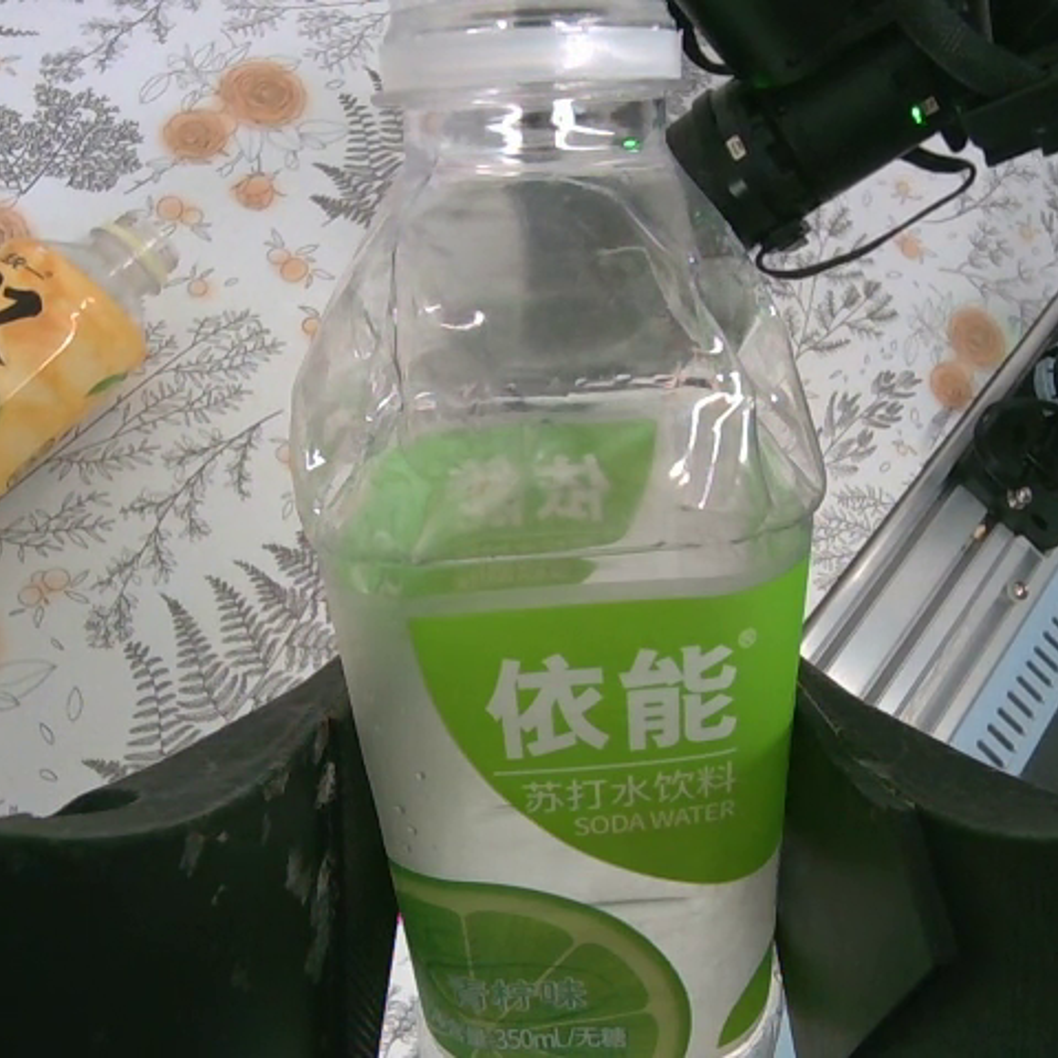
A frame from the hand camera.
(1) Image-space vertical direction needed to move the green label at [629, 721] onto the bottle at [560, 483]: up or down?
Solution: Up
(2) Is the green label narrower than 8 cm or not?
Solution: Yes
